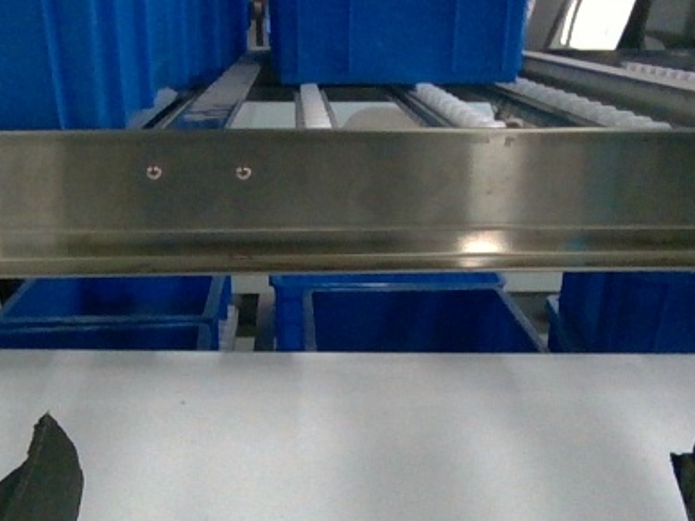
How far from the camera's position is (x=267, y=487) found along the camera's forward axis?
43.9 cm

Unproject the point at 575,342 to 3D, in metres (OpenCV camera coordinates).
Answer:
(0.322, 0.117, 1.032)

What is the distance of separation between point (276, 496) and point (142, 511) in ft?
0.262

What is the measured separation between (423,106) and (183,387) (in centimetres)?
48.7

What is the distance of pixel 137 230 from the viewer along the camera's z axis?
0.481 m

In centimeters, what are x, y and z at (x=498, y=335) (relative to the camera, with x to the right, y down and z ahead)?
(25.6, 12.8, 123.5)

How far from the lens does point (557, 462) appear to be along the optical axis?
1.544 ft

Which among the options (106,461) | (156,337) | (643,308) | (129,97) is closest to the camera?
(106,461)

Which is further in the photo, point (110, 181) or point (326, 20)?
point (326, 20)

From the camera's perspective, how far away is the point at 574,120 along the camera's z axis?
31.18 inches

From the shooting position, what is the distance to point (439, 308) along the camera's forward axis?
1283 mm

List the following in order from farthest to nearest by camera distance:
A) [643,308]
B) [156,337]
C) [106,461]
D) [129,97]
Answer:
1. [156,337]
2. [643,308]
3. [129,97]
4. [106,461]

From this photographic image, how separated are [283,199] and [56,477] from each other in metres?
0.400

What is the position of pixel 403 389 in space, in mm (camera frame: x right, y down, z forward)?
(41, 95, 533)

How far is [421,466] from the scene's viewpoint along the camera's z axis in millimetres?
462

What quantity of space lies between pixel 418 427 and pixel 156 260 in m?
0.213

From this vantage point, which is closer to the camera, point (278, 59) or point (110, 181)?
point (110, 181)

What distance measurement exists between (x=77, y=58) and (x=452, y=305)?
926mm

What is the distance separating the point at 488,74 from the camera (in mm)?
984

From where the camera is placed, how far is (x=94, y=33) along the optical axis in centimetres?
44.8

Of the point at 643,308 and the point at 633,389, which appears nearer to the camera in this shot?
the point at 633,389

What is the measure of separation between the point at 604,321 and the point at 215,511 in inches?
25.19

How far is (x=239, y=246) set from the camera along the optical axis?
49.5cm
